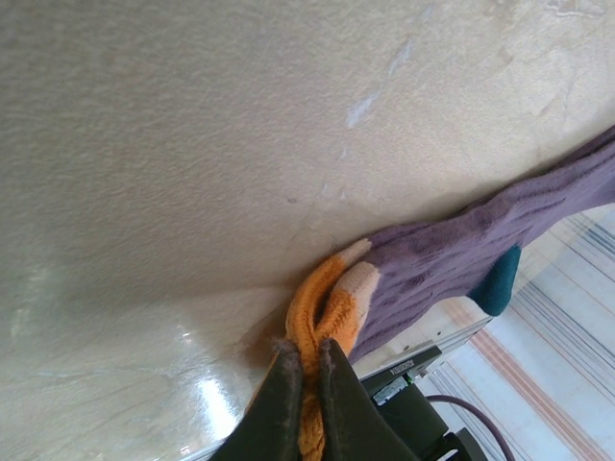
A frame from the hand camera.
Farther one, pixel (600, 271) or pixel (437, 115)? Pixel (600, 271) sits farther back.
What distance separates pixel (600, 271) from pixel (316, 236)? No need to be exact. Just about 0.55 meters.
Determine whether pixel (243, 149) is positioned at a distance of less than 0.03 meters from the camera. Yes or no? No.
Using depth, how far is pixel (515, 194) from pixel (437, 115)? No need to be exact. I'd say 0.08 meters.
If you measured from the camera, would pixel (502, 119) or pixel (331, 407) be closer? The closer one is pixel (331, 407).
